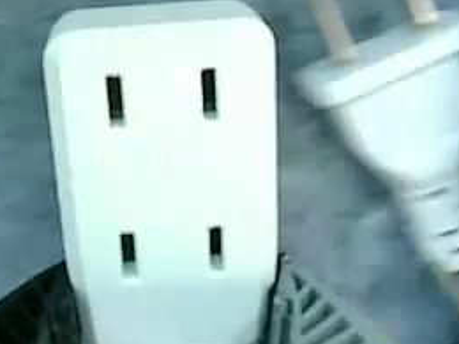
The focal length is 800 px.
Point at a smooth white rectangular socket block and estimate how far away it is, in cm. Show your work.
Location: (163, 172)
Edges: (58, 198), (275, 183)
Size in pixels = √((275 - 58)² + (198 - 183)²) = 218 px
Real size ≈ 3.2 cm
Distance from the camera = focal length × real size / size in pixels = 800 × 3.2 / 218 = 11.7 cm
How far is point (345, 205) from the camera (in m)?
0.139
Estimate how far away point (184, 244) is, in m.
0.121
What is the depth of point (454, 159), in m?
0.127
